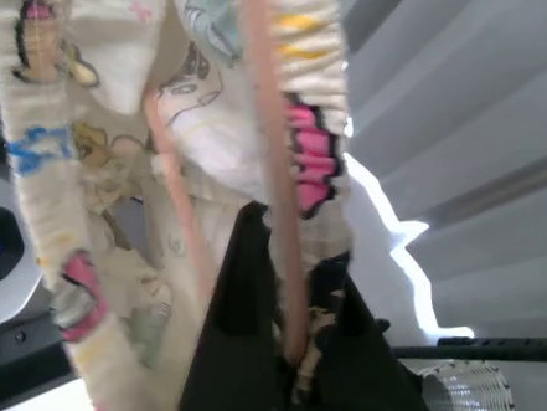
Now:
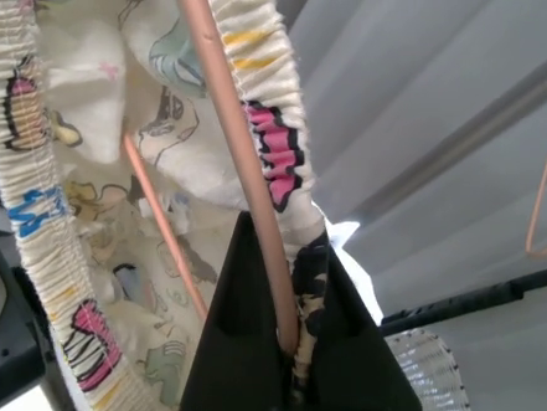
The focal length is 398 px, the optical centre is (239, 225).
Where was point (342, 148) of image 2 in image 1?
[427, 144]
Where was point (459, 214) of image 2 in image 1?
out of view
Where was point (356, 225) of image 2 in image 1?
[425, 226]
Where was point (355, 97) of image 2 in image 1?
[454, 90]
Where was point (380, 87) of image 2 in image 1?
[486, 83]
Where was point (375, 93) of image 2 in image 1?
[478, 89]
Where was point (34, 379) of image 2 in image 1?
hidden
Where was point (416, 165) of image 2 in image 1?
[509, 177]
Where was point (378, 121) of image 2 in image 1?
[476, 120]
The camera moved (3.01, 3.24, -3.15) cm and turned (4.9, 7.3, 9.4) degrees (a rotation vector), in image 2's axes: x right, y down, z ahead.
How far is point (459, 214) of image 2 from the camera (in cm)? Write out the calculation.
Same point in image 1: out of view, so can't triangulate
Depth by eye ~ 99.0 cm
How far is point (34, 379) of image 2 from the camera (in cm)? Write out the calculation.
Same point in image 1: hidden, so can't triangulate
Depth by eye ~ 32.7 cm
